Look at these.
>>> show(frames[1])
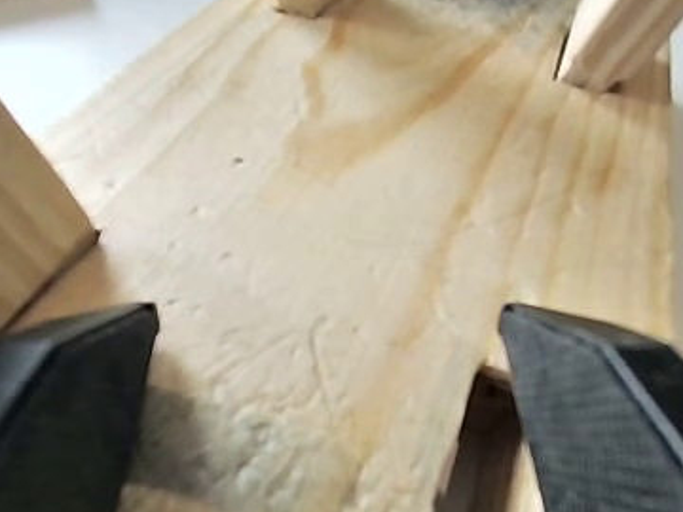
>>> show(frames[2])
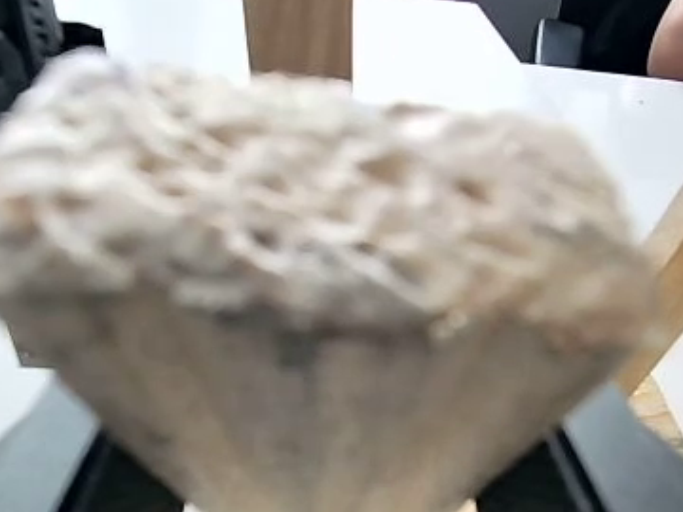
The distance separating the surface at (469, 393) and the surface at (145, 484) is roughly 43 mm.
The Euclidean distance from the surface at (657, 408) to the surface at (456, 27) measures 524 mm.
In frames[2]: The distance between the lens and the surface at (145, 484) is 70 mm.
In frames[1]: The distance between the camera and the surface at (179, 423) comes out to 89 mm.
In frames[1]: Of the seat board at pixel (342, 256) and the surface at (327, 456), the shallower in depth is the surface at (327, 456).
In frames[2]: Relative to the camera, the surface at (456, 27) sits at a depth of 699 mm.
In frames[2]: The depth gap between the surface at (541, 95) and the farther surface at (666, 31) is 139 mm.
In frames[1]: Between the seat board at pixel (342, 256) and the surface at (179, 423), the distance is 47 mm.
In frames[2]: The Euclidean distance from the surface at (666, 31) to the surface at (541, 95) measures 263 mm.
